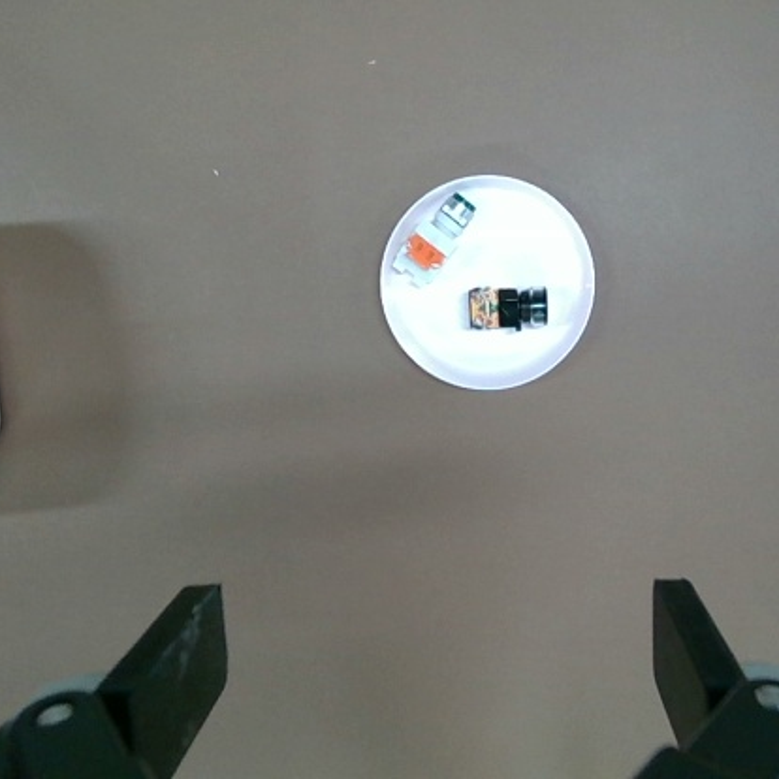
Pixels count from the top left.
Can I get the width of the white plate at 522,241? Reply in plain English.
The real width of the white plate at 522,241 is roughly 18.3 cm.
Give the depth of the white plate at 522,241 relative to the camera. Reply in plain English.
The white plate at 522,241 lies at roughly 63.6 cm from the camera.
